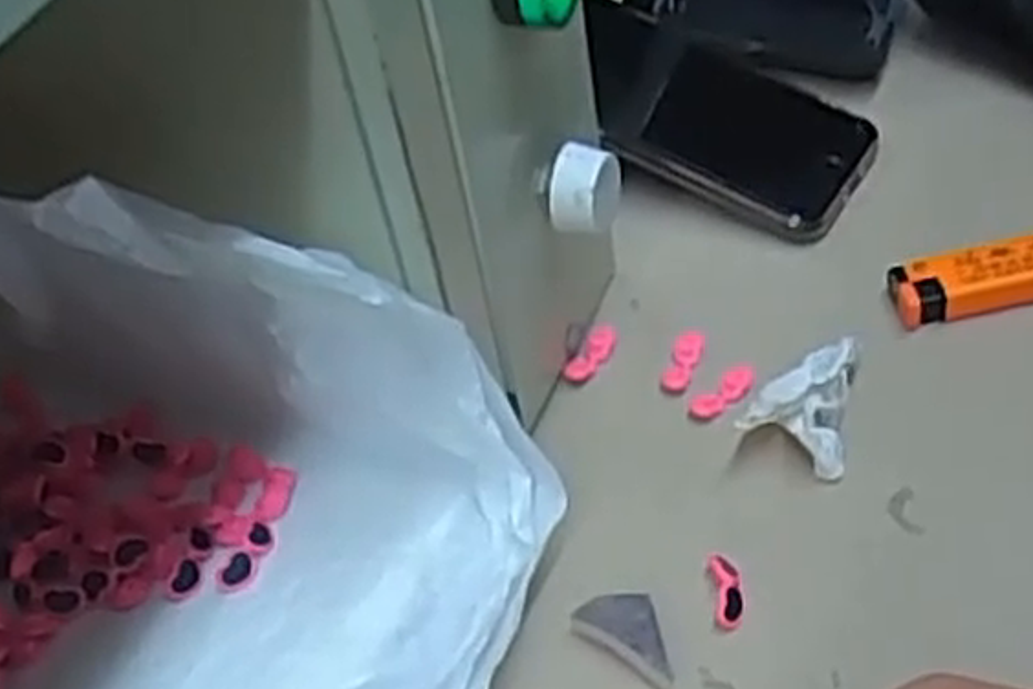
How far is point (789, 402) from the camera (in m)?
0.414
